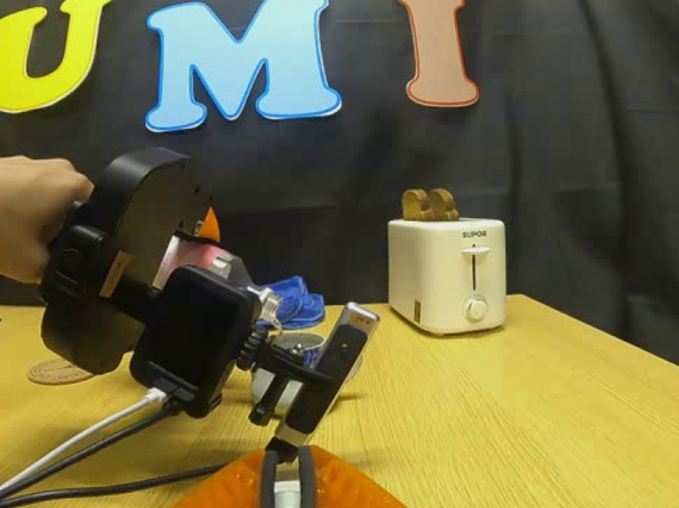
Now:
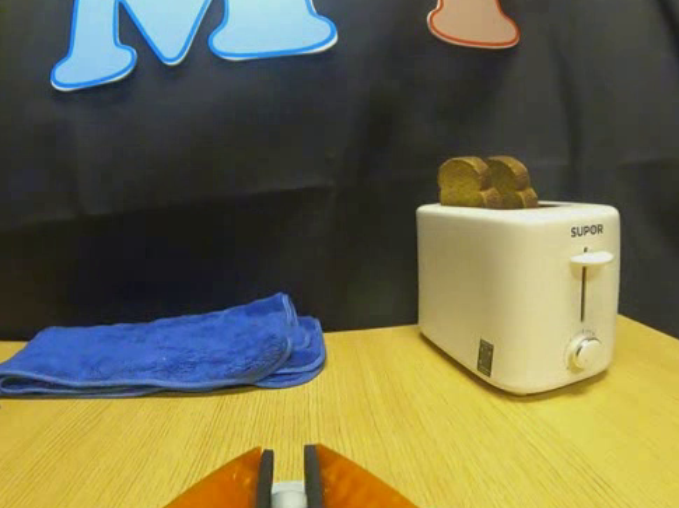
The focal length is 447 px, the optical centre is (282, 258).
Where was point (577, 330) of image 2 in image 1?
[470, 294]
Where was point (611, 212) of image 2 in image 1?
[498, 224]
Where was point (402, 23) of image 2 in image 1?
[389, 89]
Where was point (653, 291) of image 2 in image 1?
[578, 291]
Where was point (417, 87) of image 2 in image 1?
[397, 138]
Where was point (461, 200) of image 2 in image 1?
[413, 217]
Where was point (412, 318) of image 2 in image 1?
[385, 293]
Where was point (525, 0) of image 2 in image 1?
[487, 64]
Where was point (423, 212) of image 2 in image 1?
[391, 224]
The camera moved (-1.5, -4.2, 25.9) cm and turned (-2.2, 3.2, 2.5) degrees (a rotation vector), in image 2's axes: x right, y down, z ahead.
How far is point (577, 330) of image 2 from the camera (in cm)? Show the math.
Match in image 1: (470, 294)
Lens distortion: too large to triangulate
Depth ≈ 28.6 cm
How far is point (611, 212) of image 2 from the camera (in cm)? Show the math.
Match in image 1: (498, 224)
Lens distortion: too large to triangulate
Depth ≈ 28.0 cm
